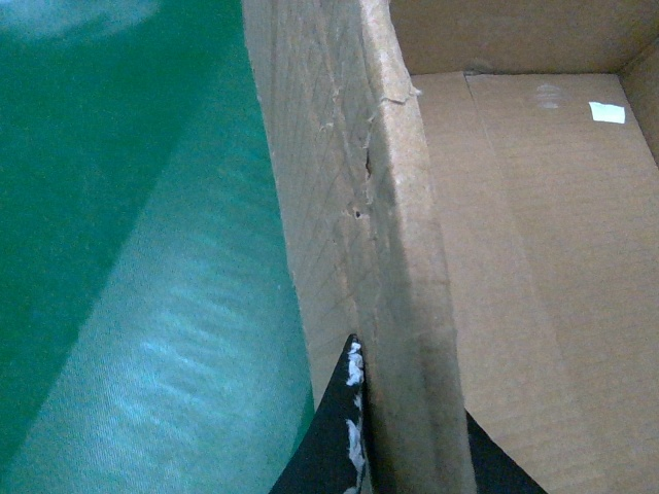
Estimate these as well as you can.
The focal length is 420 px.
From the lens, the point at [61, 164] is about 11 in away.
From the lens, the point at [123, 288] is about 10 in away.
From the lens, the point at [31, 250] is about 10 in away.
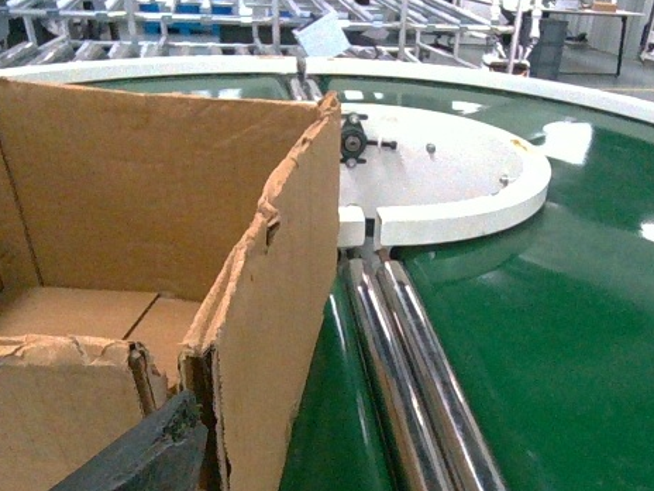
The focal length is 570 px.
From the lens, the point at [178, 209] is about 20 in away.
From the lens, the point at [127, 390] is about 6 in away.
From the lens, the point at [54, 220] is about 21 in away.
